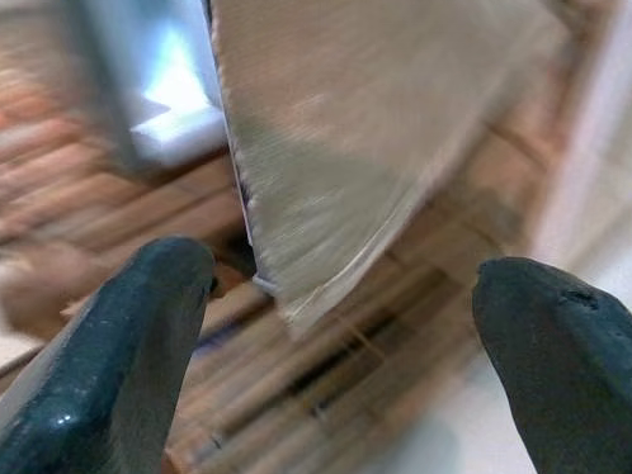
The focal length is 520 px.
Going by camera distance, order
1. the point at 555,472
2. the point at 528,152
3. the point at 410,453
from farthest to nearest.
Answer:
1. the point at 410,453
2. the point at 528,152
3. the point at 555,472

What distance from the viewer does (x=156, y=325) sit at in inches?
2.83

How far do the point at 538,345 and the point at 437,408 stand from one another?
2.729 ft

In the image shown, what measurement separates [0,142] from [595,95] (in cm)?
56.1

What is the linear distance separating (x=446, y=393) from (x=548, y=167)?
427 millimetres

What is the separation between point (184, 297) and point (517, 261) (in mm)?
59

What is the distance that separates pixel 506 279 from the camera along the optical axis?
0.090 m

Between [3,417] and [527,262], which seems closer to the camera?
[3,417]

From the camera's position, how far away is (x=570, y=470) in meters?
0.076

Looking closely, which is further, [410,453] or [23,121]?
[410,453]

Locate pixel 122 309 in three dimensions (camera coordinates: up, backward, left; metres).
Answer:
(-0.010, -0.069, 0.026)

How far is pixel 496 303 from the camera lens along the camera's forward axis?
0.095 meters

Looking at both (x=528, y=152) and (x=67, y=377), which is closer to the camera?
(x=67, y=377)

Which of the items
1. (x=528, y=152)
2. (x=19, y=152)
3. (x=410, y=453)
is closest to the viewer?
(x=19, y=152)

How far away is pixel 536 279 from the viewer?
0.082 meters

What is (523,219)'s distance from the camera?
0.681 metres

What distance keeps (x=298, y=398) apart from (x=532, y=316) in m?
0.533

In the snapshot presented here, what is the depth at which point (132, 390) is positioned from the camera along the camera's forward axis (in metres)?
0.064

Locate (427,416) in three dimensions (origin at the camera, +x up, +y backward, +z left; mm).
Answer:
(-291, -847, -179)

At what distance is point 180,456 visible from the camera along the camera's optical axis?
1.527 ft

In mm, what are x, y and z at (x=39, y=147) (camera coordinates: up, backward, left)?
(64, -358, 198)

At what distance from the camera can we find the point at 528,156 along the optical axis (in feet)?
1.932
